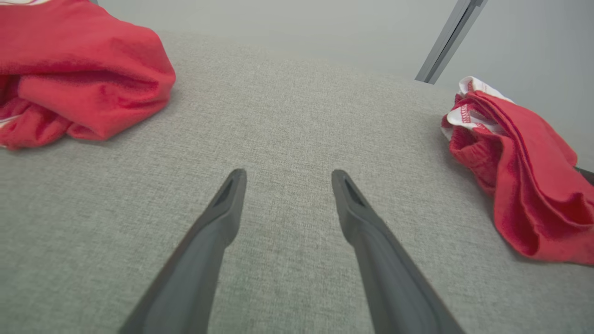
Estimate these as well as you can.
is point (326, 124) nearer to camera compared to point (156, 90)
Answer yes or no. no
is point (103, 87) nearer to camera compared to point (464, 302)
Answer yes or no. no
is point (358, 142) nearer to camera compared to point (299, 182)
Answer yes or no. no
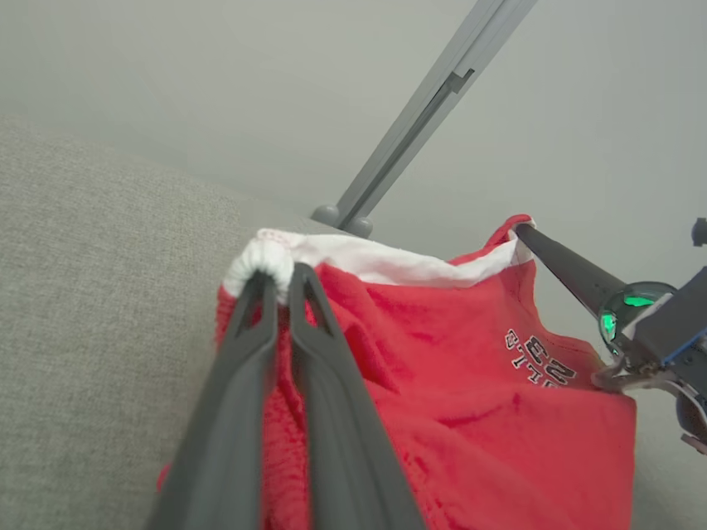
is point (148, 445) nearer to camera compared to point (226, 248)
Answer yes or no. yes
is point (244, 88) nearer to camera compared to point (403, 184)
Answer yes or no. yes
is point (568, 26) nearer to camera compared to point (50, 84)
Answer yes or no. no
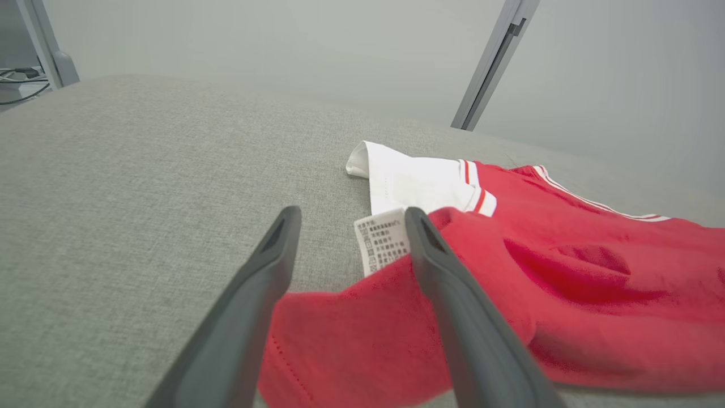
is point (65, 26) nearer to camera compared to point (115, 343)
Answer yes or no. no
is point (69, 76) nearer to camera compared to point (442, 139)
Answer yes or no. no
is point (601, 101) nearer to camera compared to point (470, 336)
Answer yes or no. no
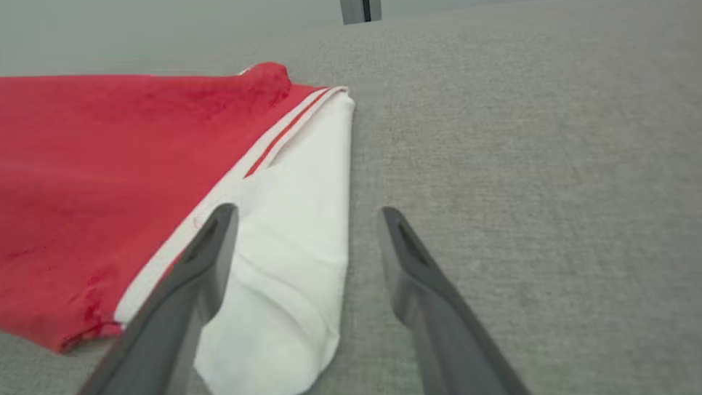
is point (579, 153) nearer to camera compared to point (463, 286)
Answer yes or no. no
is point (235, 102) nearer to camera compared to point (43, 372)
Answer yes or no. no
is point (186, 272) nearer to camera compared to point (278, 353)
Answer yes or no. yes
